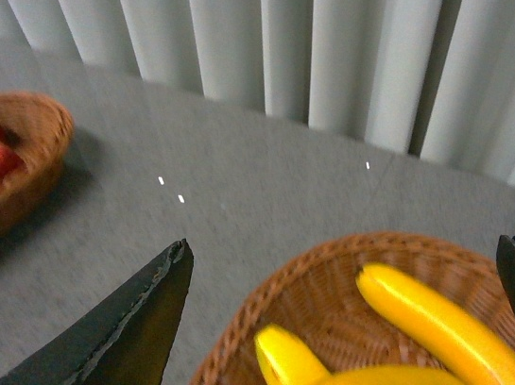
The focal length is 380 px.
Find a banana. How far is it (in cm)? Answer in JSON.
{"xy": [471, 351], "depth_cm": 26.4}
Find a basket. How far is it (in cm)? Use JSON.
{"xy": [312, 297], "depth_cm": 31.0}
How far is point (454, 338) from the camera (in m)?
0.272
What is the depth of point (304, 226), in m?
0.411
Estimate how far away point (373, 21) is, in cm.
46.0
